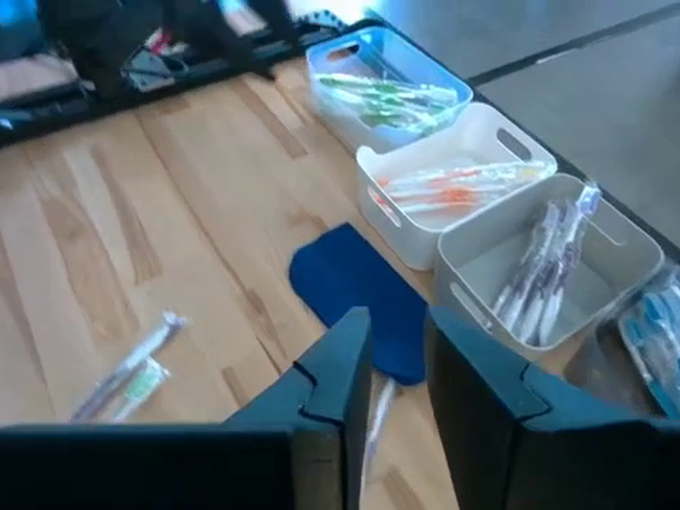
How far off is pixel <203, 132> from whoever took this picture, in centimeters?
It's roughly 61.9 cm from the lens.
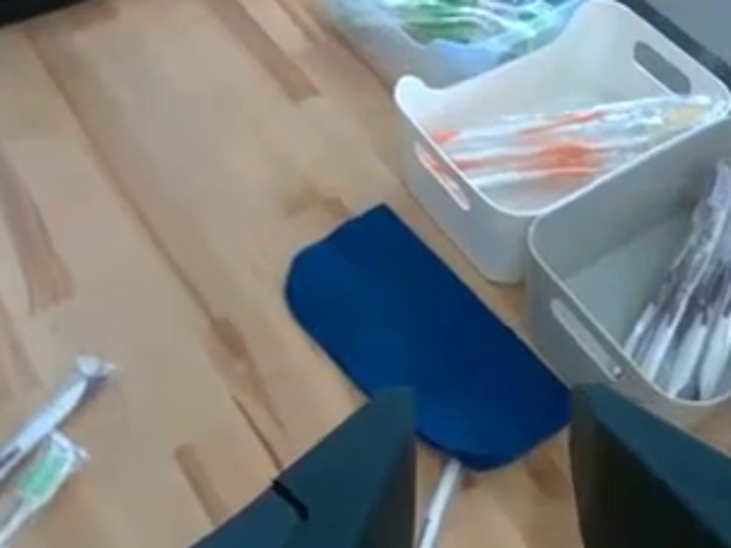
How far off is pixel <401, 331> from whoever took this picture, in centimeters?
It's roughly 48.4 cm from the lens.
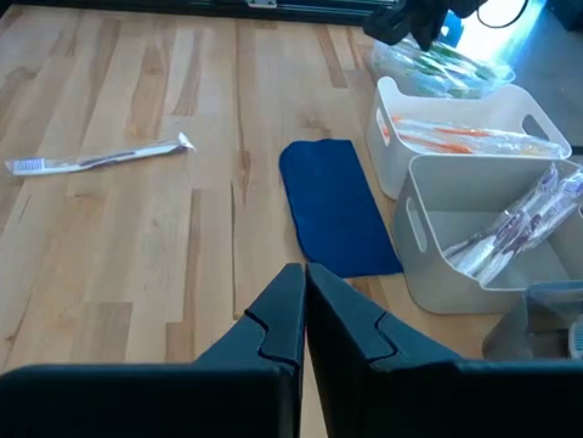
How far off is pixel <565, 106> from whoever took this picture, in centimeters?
It's roughly 225.9 cm from the lens.
